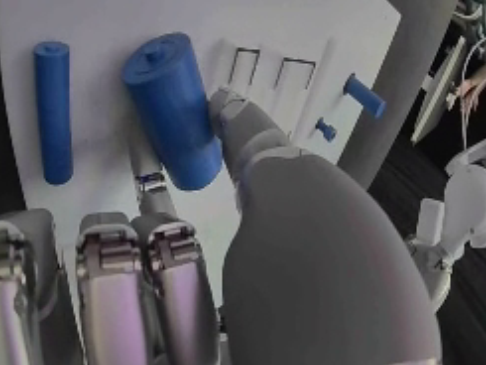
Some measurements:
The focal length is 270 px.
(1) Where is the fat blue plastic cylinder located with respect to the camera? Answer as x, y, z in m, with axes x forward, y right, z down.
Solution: (0.115, -0.025, -0.028)
